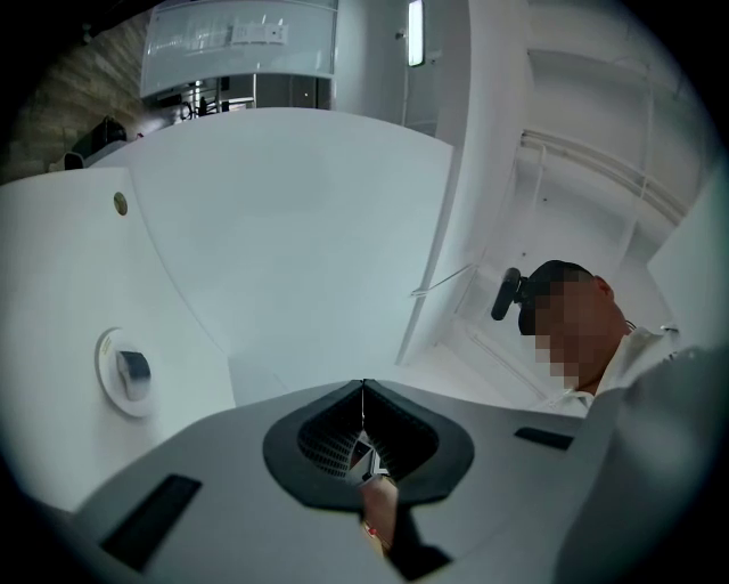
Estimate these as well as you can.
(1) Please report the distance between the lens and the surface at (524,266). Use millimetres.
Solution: 1620 millimetres from the camera.
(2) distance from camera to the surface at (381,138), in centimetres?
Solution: About 56.1 centimetres.
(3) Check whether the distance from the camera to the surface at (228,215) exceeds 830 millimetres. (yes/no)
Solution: No.
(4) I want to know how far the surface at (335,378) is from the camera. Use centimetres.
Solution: It's 142.7 centimetres away.
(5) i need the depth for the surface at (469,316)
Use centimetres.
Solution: The camera is 224.7 centimetres from the surface at (469,316).
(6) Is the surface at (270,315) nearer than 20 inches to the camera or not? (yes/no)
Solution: No.
